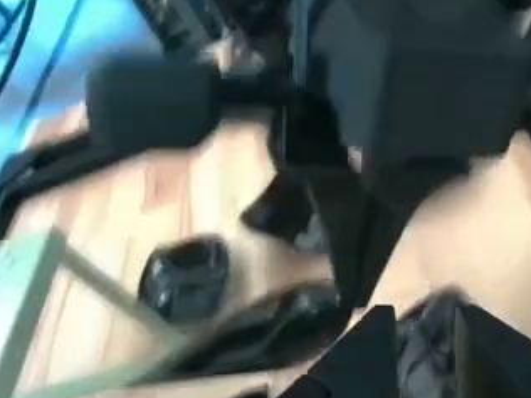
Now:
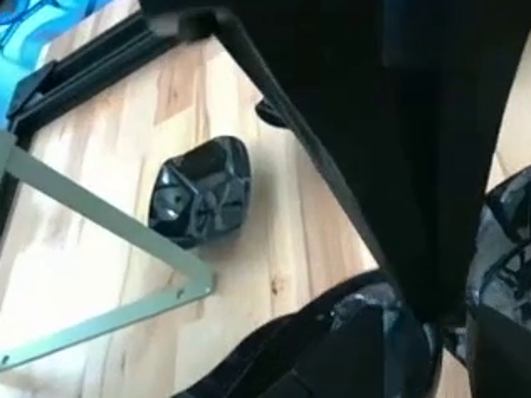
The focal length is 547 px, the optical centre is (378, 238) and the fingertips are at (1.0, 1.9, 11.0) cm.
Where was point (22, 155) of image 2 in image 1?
[65, 244]
